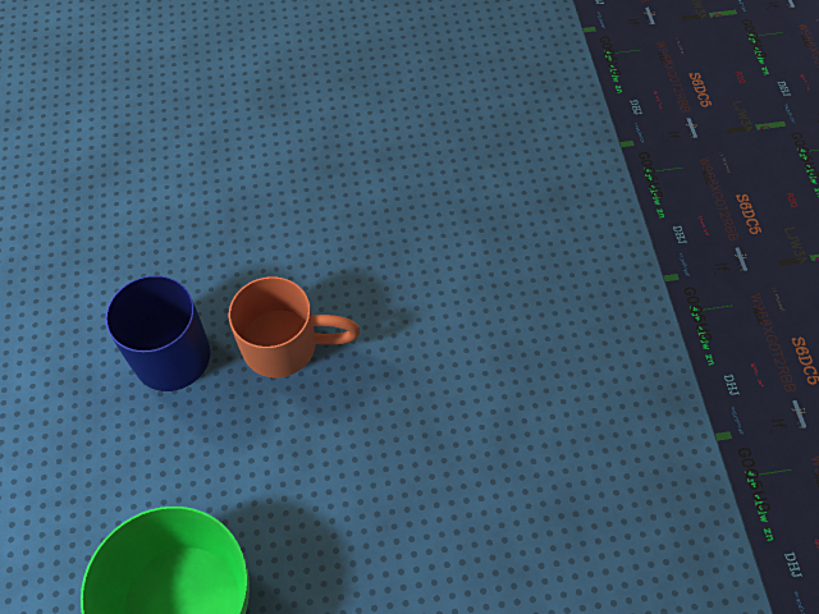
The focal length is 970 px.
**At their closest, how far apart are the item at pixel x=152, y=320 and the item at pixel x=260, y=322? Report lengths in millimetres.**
26 mm

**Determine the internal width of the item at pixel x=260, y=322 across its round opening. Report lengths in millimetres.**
67 mm

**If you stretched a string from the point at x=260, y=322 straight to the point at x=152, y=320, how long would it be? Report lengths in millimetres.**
98 mm

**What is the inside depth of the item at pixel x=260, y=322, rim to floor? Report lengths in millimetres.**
57 mm

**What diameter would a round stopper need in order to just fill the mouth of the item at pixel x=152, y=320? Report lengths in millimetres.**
71 mm

